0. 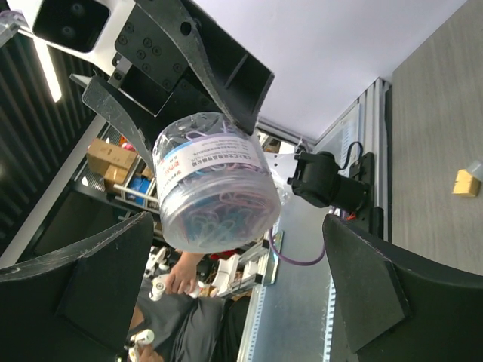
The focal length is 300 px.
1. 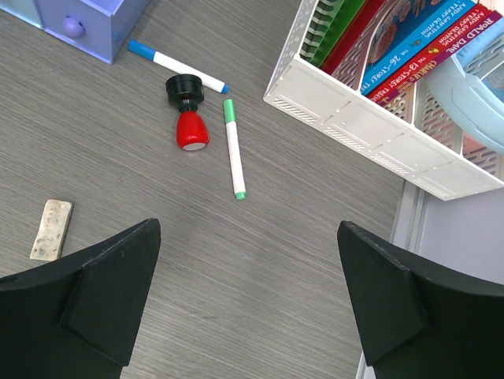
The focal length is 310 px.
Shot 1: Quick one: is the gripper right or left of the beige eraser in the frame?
right
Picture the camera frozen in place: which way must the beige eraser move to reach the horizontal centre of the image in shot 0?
left
